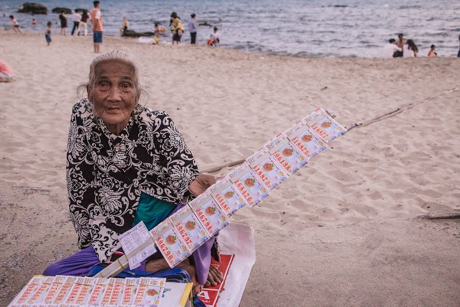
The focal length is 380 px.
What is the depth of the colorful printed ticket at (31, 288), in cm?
166.2
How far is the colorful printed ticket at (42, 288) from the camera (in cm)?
165.6
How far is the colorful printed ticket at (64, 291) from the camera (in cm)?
167.2
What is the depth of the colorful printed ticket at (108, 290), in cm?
165.5
